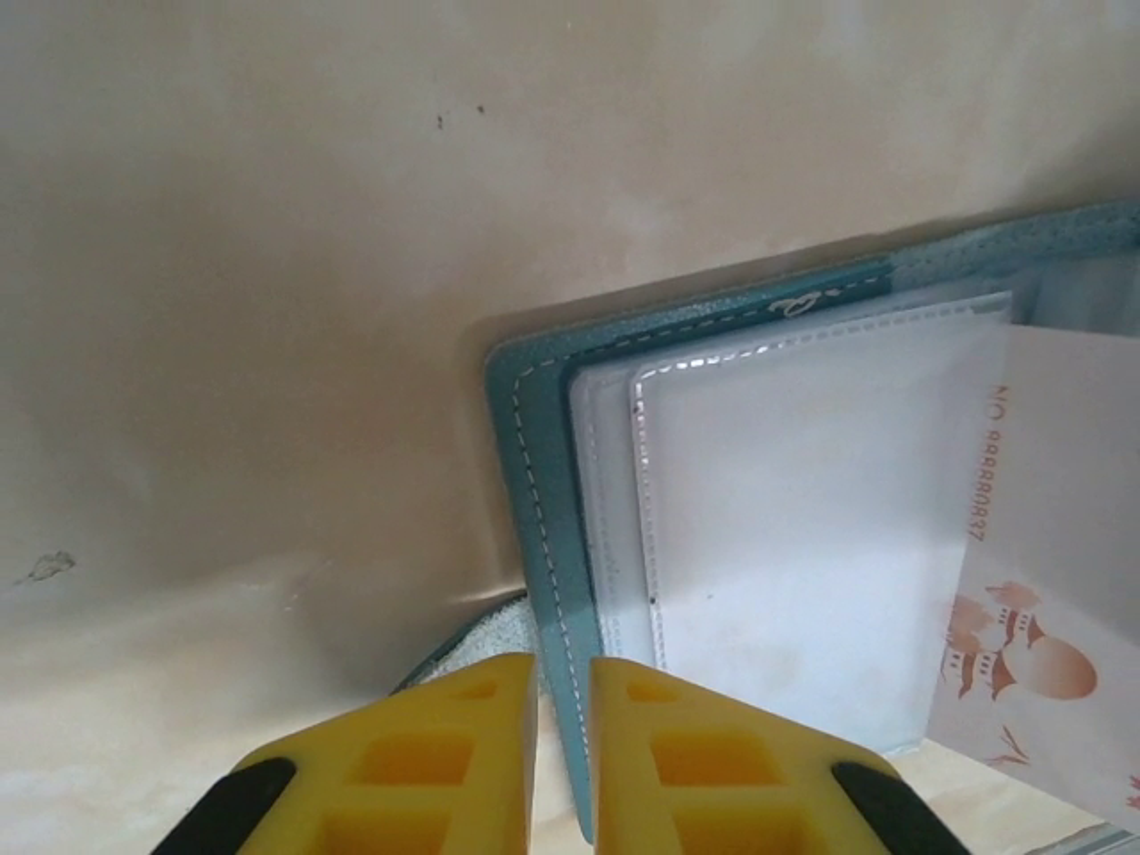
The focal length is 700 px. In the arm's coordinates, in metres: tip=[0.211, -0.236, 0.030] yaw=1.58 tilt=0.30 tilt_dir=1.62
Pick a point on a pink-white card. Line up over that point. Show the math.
Pink-white card: pixel (1039, 686)
Going straight down, the gripper lands at: (539, 628)
Gap right in the picture ~ 0.080 m
Gap up in the picture ~ -0.017 m
Picture right, in the arm's axes = (cos(yaw), sin(yaw)) = (cos(1.58), sin(1.58)) = (-0.009, 1.000)
Picture up, in the arm's axes = (-sin(yaw), cos(yaw)) = (-1.000, -0.009)
Move = gap right * picture right + gap up * picture up = 0.080 * (-0.009, 1.000) + (-0.017) * (-1.000, -0.009) = (0.016, 0.080) m
New position = tip + move = (0.211, -0.236) + (0.016, 0.080) = (0.227, -0.156) m
Length of the move = sqrt(0.016**2 + 0.080**2) = 0.082 m
Lined up to begin with (within 0.02 m)? 0.082 >= 0.02, so no
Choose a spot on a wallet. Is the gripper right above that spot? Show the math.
Wallet: pixel (741, 467)
Going straight down, the gripper lands at: (539, 628)
Gap right in the picture ~ 0.028 m
Gap up in the picture ~ 0.025 m
Picture right, in the arm's axes = (cos(yaw), sin(yaw)) = (cos(1.58), sin(1.58)) = (-0.009, 1.000)
Picture up, in the arm's axes = (-sin(yaw), cos(yaw)) = (-1.000, -0.009)
Move = gap right * picture right + gap up * picture up = 0.028 * (-0.009, 1.000) + 0.025 * (-1.000, -0.009) = (-0.025, 0.028) m
New position = tip + move = (0.211, -0.236) + (-0.025, 0.028) = (0.186, -0.208) m
Length of the move = sqrt((-0.025)**2 + 0.028**2) = 0.038 m
Lined up (within 0.02 m)? 0.038 >= 0.02, so no
